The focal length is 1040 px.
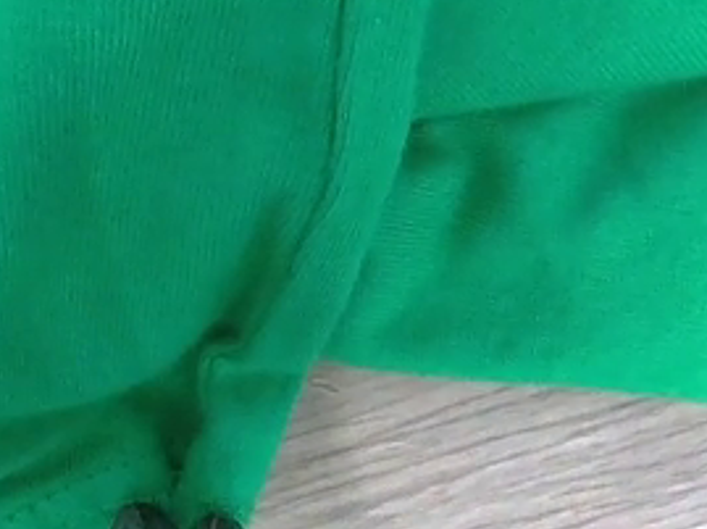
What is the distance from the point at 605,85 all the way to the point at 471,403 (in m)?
0.047

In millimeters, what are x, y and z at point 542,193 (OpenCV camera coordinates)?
(23, -8, 136)

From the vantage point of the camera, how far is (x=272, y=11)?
0.124 m

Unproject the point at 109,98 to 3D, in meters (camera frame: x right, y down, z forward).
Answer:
(-0.029, -0.019, 0.123)

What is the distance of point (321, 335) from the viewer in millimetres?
136

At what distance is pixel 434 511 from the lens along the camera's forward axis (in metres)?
0.155

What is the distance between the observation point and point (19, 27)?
11.9 centimetres

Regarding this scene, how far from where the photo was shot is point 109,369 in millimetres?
133

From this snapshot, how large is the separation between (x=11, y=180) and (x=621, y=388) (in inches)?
3.39

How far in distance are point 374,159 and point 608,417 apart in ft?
0.184

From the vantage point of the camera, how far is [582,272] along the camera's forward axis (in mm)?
139

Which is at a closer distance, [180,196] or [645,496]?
[180,196]

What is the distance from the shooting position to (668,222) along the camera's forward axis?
5.43 inches

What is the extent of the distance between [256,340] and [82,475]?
31mm

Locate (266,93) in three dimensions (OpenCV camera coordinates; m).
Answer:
(-0.011, -0.020, 0.127)

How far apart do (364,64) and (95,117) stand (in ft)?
0.105

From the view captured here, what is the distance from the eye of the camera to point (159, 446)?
0.140 m

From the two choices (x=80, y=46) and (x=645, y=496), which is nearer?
(x=80, y=46)

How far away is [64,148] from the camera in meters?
0.124

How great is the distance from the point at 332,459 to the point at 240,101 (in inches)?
2.11
